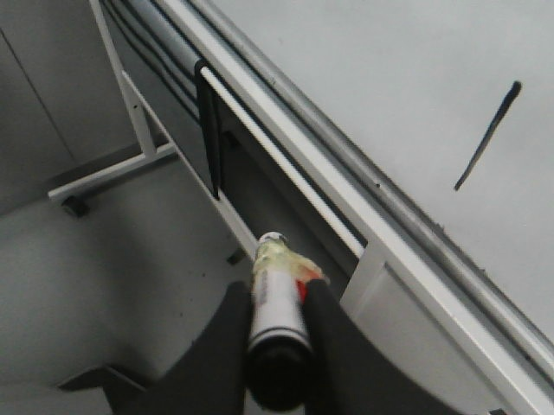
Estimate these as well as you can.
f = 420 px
**Question:** If you measured from the camera, would the surface at (299, 340) or the surface at (105, 20) be closer?
**Answer:** The surface at (299, 340)

**Question:** Where along the depth axis is the surface at (305, 270), counting from the camera?
**Answer:** Approx. 140 millimeters

**Question:** How far is the surface at (515, 282) from me, looking through this camera?
**Answer:** Approx. 224 millimeters

**Question:** closest to cam between the surface at (512, 238) and the surface at (19, 144)?
**Answer:** The surface at (512, 238)

**Question:** The surface at (356, 284) is how far from the camera?
**Answer:** Approx. 392 millimeters

